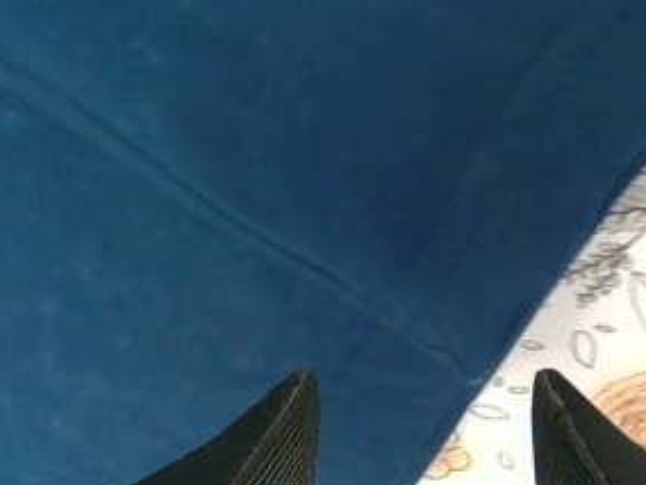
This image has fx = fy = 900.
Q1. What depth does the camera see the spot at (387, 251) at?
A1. 18.8 centimeters

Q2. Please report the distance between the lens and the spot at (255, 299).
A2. 20.0 centimeters

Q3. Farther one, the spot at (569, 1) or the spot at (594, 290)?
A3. the spot at (594, 290)

